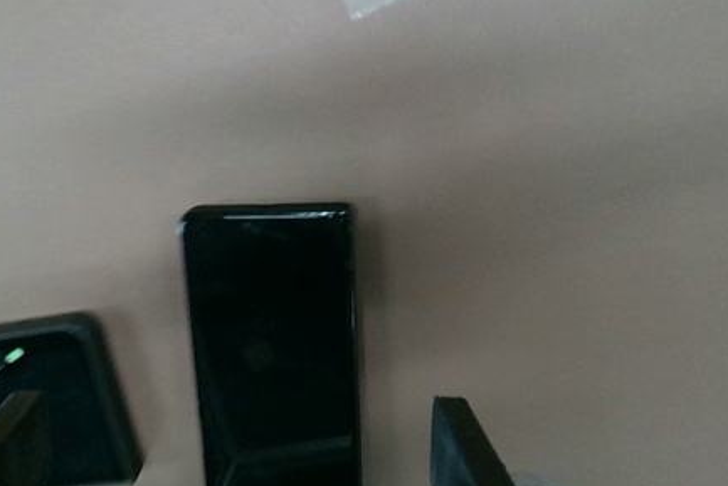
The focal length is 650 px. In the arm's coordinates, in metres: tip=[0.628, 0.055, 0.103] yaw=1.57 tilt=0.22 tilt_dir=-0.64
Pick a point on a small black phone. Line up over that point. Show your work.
Small black phone: at (268, 266)
Spot straight below the gripper: (290, 253)
Offset right in the image ≈ -0.009 m
Offset up in the image ≈ -0.006 m
Image right, in the arm's axes = (cos(yaw), sin(yaw)) = (cos(1.57), sin(1.57)) = (0.001, 1.000)
Image up, in the arm's axes = (-sin(yaw), cos(yaw)) = (-1.000, 0.001)
Move = offset right × image right + offset up × image up = -0.009 × (0.001, 1.000) + (-0.006) × (-1.000, 0.001) = (0.006, -0.009) m
Goal = tip + move = (0.628, 0.055) + (0.006, -0.009) = (0.634, 0.046) m
Distance to move = √(0.006² + (-0.009)²) = 0.011 m
Already lined up (within 0.02 m)? 0.011 < 0.02, so yes
